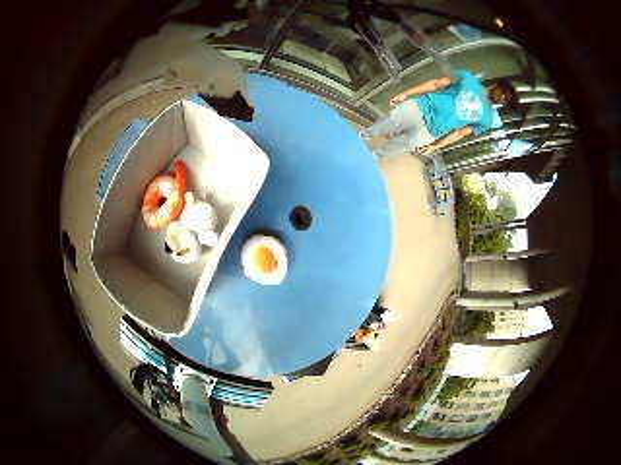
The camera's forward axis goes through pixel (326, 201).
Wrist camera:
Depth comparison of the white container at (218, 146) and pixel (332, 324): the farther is pixel (332, 324).
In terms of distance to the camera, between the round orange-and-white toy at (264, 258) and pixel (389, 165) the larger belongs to pixel (389, 165).
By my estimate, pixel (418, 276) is 263.7 centimeters from the camera.
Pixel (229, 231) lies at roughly 18.7 centimeters from the camera.
